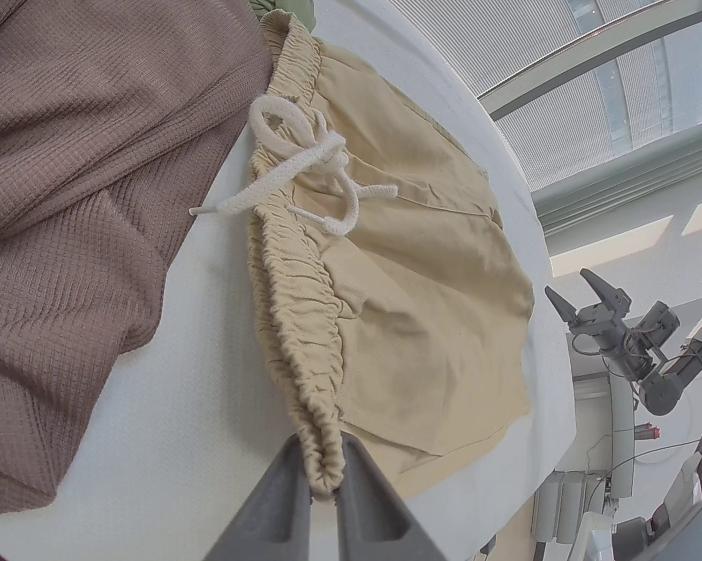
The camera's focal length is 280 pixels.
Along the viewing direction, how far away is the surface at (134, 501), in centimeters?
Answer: Estimated at 6.6cm.
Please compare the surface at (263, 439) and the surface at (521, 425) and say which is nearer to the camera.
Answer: The surface at (263, 439) is closer to the camera.
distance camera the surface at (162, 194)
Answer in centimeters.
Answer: The depth is 10.3cm.
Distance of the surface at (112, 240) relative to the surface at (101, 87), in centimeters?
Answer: About 6.5cm apart.
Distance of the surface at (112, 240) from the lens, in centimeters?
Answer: About 8.0cm from the camera.
